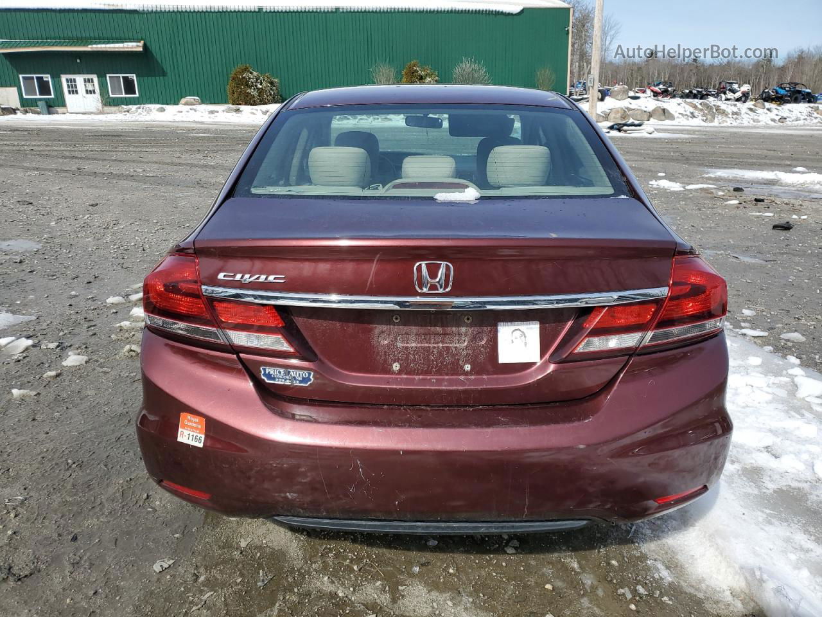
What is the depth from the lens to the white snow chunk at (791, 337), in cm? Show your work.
Edge pixels: (780, 336), (805, 338)
Actual span across the line of sight ≈ 16.5 cm
Span in the image = √((805 - 780)² + (338 - 336)²) = 25 px
Focal length ≈ 640 px
Distance = focal length · actual span / span in the image = 640 · 16.5 / 25 = 422.4 cm
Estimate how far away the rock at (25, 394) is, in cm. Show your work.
Edge pixels: (10, 391), (37, 394)
Actual span across the line of sight ≈ 14.4 cm
Span in the image = √((37 - 10)² + (394 - 391)²) = 27 px
Distance = focal length · actual span / span in the image = 640 · 14.4 / 27 = 341.3 cm
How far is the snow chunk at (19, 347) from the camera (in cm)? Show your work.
Edge pixels: (4, 354), (30, 339)
Actual span across the line of sight ≈ 18.5 cm
Span in the image = √((30 - 4)² + (354 - 339)²) = 30 px
Distance = focal length · actual span / span in the image = 640 · 18.5 / 30 = 394.7 cm
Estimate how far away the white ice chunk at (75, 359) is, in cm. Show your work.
Edge pixels: (62, 360), (87, 360)
Actual span across the line of sight ≈ 14.8 cm
Span in the image = 87 - 62 = 25 px
Distance = focal length · actual span / span in the image = 640 · 14.8 / 25 = 378.9 cm
